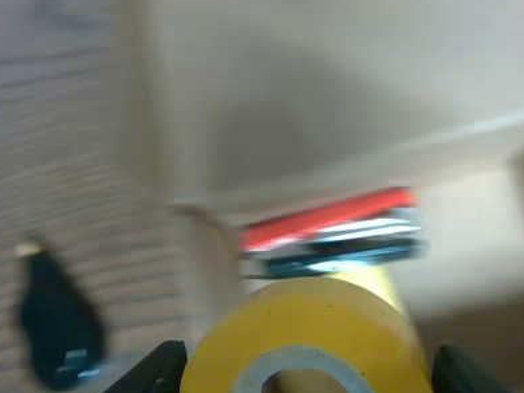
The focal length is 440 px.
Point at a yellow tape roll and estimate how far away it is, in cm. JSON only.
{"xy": [316, 325], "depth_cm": 7.8}
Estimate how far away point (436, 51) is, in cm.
18.8
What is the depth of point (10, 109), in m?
0.30
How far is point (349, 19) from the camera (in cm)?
19.7
